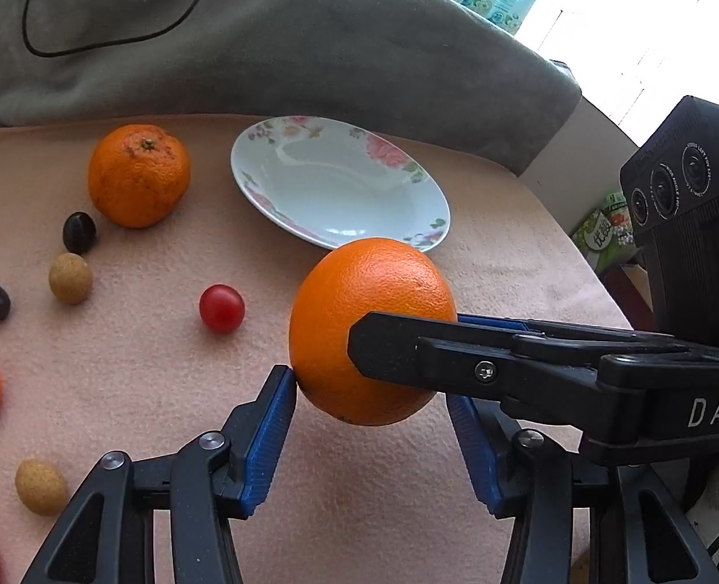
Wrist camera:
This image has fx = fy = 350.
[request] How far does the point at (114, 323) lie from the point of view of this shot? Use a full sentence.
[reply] The estimated depth of the point at (114, 323) from the camera is 15.3 cm.
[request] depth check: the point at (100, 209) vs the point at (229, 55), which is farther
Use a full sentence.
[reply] Comparing the point at (229, 55) and the point at (100, 209), the more distant object is the point at (229, 55).
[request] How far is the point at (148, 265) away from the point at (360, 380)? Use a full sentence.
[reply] The estimated distance from the point at (360, 380) to the point at (148, 265) is 15.4 cm.
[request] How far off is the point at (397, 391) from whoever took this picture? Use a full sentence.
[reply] Seen from the camera, the point at (397, 391) lies at a depth of 10.4 cm.
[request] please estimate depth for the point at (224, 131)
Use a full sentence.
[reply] The distance from the camera to the point at (224, 131) is 27.4 cm.
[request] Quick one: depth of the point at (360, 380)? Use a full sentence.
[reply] The estimated depth of the point at (360, 380) from the camera is 10.3 cm.
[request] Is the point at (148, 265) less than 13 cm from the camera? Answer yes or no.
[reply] No
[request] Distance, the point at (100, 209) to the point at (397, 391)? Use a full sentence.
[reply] The distance separating the point at (100, 209) and the point at (397, 391) is roughly 20.0 cm.
